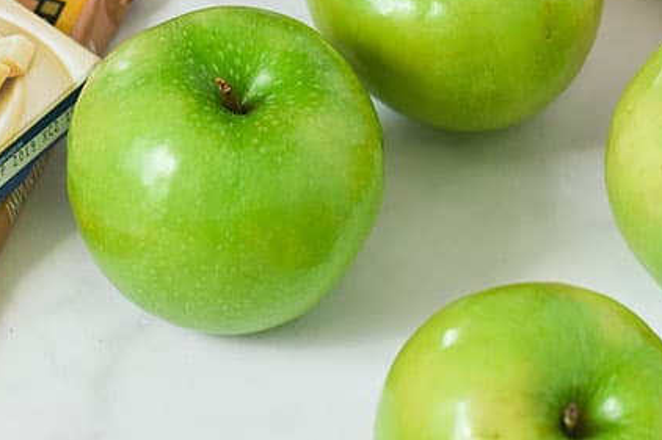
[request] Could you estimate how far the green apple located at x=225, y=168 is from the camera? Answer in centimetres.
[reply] 52.7
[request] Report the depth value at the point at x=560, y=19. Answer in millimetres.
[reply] 567
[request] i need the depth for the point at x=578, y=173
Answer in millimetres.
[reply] 596
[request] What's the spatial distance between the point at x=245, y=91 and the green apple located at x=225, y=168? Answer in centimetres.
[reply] 2.5
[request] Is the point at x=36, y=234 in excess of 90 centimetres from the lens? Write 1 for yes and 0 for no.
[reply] 0
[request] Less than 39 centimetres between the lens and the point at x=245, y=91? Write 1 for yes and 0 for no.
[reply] 0
